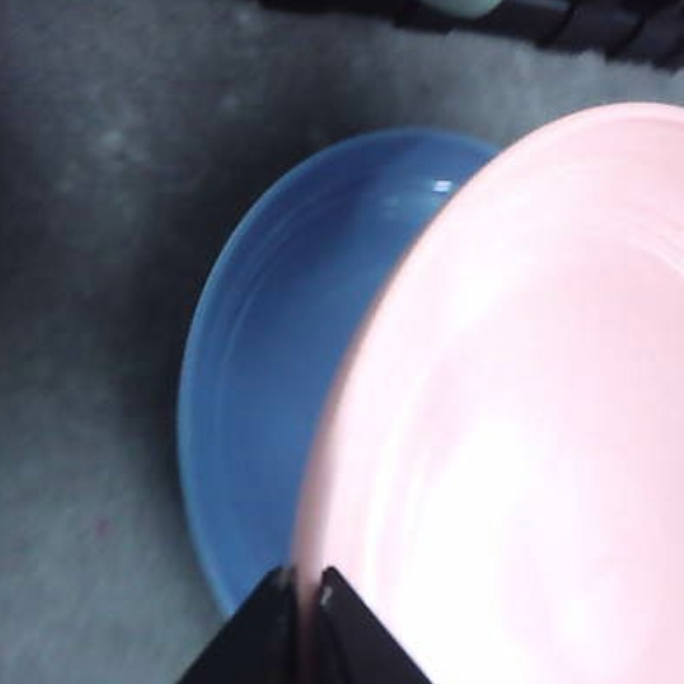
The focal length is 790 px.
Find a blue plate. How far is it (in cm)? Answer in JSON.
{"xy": [304, 262], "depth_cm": 26.0}
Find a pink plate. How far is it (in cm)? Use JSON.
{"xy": [581, 474], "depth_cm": 16.7}
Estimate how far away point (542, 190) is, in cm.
15.3
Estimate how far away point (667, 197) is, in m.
0.177
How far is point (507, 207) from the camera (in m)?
0.148
